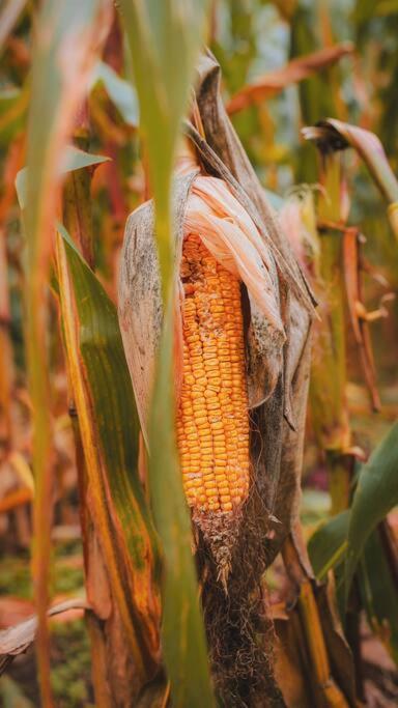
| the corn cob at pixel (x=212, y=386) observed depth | 49.6 cm |
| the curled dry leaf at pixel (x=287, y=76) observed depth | 94.1 cm |
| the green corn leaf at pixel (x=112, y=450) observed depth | 56.6 cm |
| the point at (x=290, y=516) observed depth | 58.8 cm |
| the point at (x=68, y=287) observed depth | 55.8 cm |
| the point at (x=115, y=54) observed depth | 91.3 cm |
